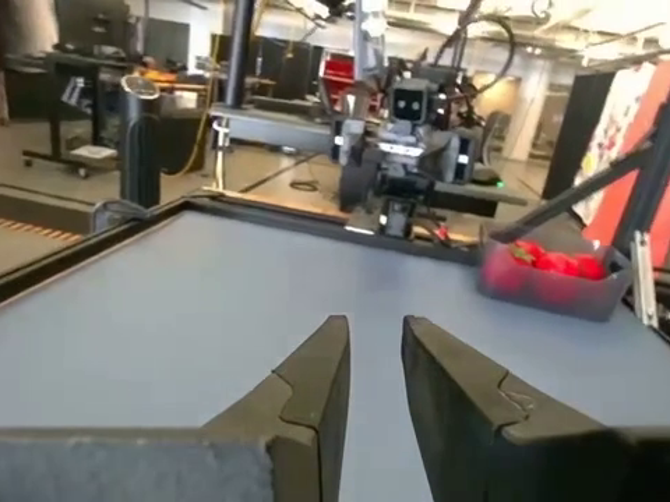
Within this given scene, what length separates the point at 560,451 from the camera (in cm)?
4.3

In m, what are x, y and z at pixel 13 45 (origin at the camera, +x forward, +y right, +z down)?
(4.841, -3.456, -2.212)

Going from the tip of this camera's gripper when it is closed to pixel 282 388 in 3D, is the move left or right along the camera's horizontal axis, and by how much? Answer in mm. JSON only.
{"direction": "left", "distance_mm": 18}

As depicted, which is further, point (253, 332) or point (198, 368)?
point (253, 332)

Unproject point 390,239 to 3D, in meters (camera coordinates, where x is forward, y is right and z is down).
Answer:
(0.753, 0.092, -0.019)

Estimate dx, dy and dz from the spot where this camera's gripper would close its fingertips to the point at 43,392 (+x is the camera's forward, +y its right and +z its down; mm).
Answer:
(227, -229, 86)

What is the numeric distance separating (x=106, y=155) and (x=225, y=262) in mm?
3917

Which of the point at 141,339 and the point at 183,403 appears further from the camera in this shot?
the point at 141,339

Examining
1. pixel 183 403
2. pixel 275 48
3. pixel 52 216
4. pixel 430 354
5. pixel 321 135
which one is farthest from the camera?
pixel 275 48

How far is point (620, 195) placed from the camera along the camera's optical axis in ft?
2.478

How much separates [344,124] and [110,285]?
0.340 meters

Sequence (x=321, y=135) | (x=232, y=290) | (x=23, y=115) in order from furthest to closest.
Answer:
(x=23, y=115), (x=321, y=135), (x=232, y=290)

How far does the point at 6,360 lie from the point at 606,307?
0.683m

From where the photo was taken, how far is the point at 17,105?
4.987 meters

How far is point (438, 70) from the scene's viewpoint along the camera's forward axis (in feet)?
1.963

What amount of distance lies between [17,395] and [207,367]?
0.455 feet

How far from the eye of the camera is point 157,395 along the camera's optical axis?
0.351 metres

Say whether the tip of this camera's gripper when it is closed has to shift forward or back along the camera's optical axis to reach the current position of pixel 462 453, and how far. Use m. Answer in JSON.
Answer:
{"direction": "back", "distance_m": 0.042}

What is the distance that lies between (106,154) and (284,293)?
4048 mm

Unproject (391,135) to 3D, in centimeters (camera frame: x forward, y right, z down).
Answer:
(57.3, 7.1, -14.5)

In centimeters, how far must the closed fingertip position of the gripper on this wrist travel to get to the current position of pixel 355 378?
31.7

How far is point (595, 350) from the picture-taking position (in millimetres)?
533

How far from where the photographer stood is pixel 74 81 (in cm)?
385.8

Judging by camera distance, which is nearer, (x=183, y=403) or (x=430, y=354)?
(x=430, y=354)

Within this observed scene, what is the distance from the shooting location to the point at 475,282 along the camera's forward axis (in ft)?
2.215

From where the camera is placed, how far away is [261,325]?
1.552ft

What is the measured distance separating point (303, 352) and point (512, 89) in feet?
16.262
